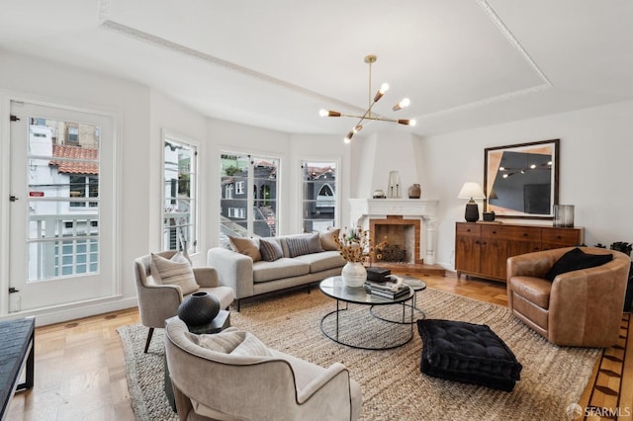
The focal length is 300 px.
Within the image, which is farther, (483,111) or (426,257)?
(426,257)

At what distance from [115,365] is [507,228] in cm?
493

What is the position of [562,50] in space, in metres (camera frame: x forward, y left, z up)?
(2.61, -2.13, 1.38)

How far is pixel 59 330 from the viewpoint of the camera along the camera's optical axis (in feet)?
9.70

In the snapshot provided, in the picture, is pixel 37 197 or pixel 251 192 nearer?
pixel 37 197

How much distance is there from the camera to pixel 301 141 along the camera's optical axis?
602cm

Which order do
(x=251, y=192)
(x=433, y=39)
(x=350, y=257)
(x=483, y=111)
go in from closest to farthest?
(x=433, y=39) → (x=350, y=257) → (x=483, y=111) → (x=251, y=192)

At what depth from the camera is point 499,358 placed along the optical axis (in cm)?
199

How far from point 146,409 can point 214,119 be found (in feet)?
14.1

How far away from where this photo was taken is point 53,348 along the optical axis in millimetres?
2609

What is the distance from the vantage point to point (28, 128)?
2.99m

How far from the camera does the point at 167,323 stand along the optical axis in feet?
4.25

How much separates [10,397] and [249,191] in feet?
14.4

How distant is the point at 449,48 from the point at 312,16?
1.28 metres

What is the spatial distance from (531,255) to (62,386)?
14.6ft

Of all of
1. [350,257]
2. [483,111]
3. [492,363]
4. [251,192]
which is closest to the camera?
[492,363]

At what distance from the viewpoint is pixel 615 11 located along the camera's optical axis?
2053mm

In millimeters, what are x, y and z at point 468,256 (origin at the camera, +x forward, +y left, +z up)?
(4852, -2439, -739)

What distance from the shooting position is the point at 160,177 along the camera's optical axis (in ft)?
12.8

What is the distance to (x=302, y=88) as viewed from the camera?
367 centimetres

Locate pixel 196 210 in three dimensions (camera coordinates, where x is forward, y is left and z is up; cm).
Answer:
(483, 192, -1)

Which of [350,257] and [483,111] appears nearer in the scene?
[350,257]

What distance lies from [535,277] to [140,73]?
4.87 meters
